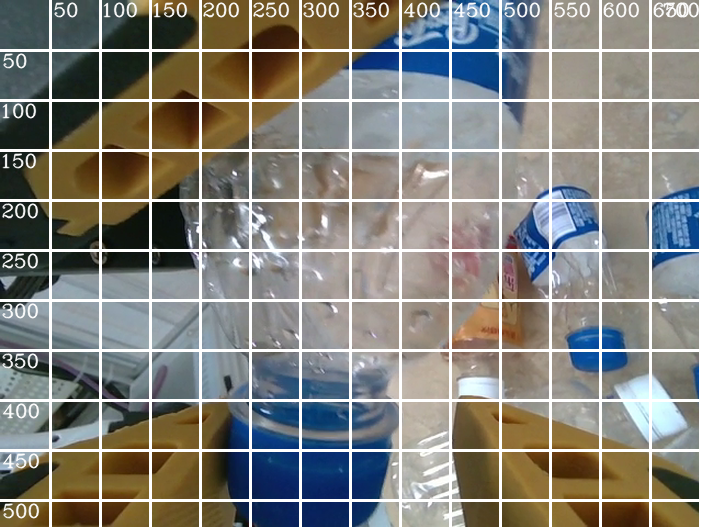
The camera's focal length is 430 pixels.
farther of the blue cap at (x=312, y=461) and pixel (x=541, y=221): pixel (x=541, y=221)
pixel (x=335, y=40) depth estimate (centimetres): 4.4
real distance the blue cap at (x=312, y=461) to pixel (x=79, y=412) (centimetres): 91.3
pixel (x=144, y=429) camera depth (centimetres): 7.5
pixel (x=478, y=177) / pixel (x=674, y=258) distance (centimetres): 22.7
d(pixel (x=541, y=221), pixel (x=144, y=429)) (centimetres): 27.6
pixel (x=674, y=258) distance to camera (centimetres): 23.1
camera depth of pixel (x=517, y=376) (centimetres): 31.1
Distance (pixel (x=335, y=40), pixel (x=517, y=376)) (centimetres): 31.2
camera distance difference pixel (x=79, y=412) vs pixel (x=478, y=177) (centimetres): 72.9
